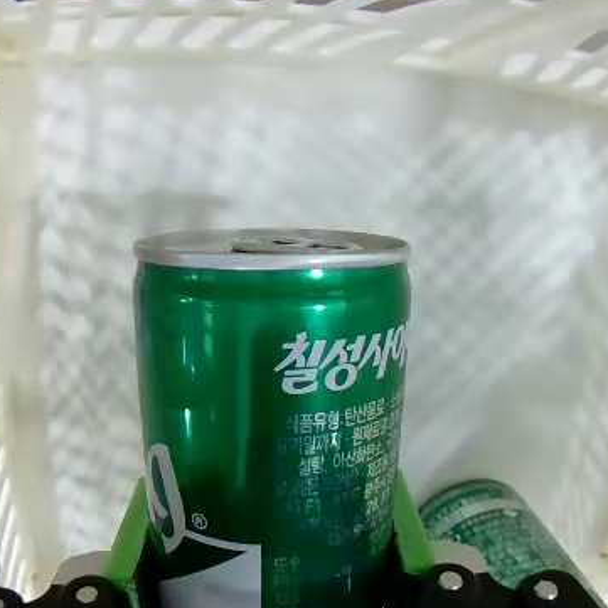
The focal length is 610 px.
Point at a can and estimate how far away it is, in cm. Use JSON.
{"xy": [270, 330], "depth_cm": 9.4}
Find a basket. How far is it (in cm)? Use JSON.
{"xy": [563, 106], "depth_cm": 17.2}
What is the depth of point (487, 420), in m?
0.204
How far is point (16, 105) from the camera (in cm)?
15.6
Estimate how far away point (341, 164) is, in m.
0.173
